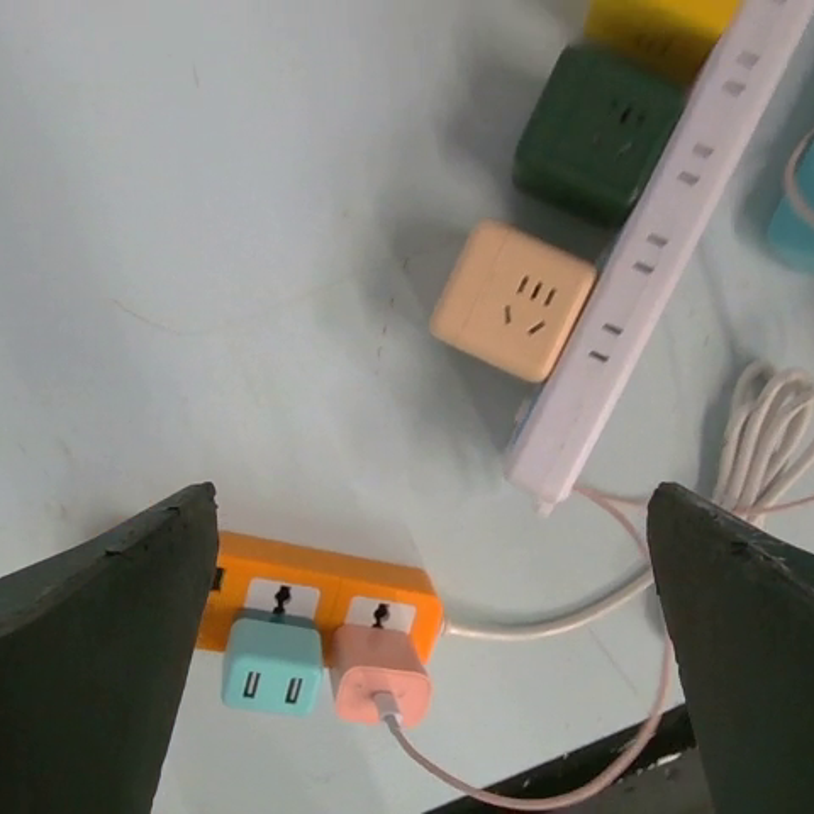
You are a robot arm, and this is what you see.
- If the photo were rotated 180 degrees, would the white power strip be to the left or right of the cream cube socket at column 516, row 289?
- Left.
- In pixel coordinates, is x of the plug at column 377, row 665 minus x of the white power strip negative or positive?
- Negative.
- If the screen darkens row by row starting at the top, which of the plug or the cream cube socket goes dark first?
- The cream cube socket.
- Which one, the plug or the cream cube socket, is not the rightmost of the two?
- The plug.
